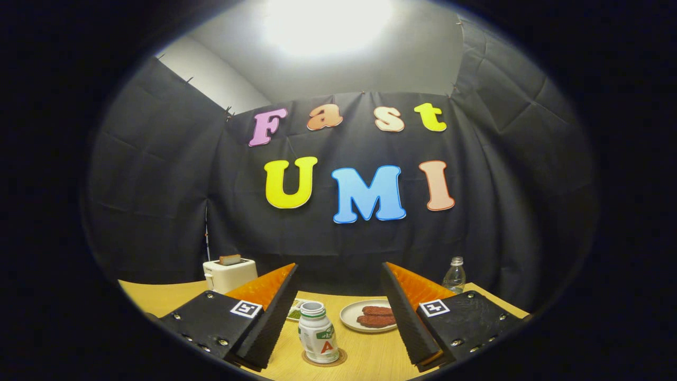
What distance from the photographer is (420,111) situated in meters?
0.899

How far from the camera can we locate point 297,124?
1.011m

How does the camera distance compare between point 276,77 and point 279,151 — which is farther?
point 276,77

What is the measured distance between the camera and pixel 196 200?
35.89 inches

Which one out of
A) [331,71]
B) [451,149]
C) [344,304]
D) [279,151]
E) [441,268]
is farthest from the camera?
[331,71]

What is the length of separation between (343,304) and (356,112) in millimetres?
1121

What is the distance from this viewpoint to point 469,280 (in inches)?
25.23

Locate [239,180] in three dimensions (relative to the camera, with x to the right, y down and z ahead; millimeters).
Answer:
(-681, -123, 992)

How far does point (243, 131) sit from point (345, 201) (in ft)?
3.384

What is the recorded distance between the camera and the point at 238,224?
920 mm

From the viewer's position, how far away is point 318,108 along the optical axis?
1015 millimetres

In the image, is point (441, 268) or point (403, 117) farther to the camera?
point (403, 117)

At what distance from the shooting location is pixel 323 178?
0.888 meters

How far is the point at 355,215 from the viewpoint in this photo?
816 mm

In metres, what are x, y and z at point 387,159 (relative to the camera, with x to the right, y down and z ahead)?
(0.226, -0.225, 0.857)

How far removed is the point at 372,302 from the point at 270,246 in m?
0.648

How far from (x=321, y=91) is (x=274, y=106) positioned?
77.7 cm

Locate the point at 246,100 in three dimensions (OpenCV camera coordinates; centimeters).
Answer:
(-114.1, -130.7, 149.2)

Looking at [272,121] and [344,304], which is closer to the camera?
[344,304]

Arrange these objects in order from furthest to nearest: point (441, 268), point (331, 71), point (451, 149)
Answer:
1. point (331, 71)
2. point (451, 149)
3. point (441, 268)

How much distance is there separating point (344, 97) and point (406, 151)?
62.8 cm

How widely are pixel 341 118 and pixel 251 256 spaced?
3.586 ft

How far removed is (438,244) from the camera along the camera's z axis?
2.365ft
